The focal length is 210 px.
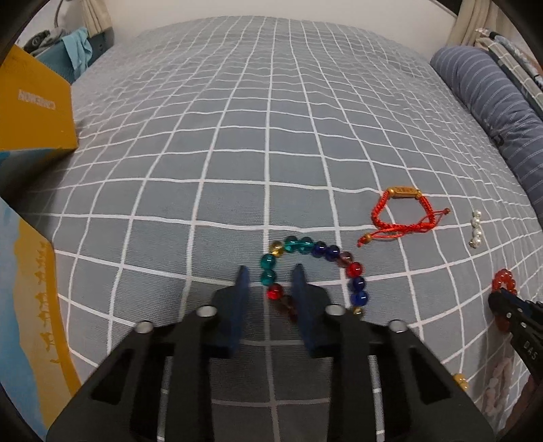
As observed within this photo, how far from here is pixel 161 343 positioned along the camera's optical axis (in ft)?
0.197

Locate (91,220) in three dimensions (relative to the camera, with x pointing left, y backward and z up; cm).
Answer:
(14.6, -12.3, 0.3)

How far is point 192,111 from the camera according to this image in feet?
0.685

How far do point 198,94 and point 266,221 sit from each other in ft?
0.738

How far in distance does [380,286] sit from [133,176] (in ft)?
0.677

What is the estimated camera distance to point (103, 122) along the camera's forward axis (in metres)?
0.214

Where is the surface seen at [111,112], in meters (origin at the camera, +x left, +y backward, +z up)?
(0.258, -0.230, 0.182)

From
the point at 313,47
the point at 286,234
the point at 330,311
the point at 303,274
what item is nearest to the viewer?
the point at 330,311

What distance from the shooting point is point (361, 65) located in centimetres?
38.3

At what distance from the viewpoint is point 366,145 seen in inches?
7.55

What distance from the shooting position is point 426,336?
0.306 ft

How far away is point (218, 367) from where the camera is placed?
88 mm

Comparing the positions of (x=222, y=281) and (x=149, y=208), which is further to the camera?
(x=149, y=208)

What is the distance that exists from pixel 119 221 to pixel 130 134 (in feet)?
0.429

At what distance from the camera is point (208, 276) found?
11.3 centimetres

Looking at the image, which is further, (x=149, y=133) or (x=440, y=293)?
(x=149, y=133)

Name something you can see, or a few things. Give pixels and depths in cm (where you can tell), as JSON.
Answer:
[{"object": "multicoloured bead bracelet", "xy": [319, 249]}, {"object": "yellow box", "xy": [34, 112]}, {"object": "short pearl strand", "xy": [475, 228]}, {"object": "gold bar", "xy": [404, 192], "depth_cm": 15.1}]
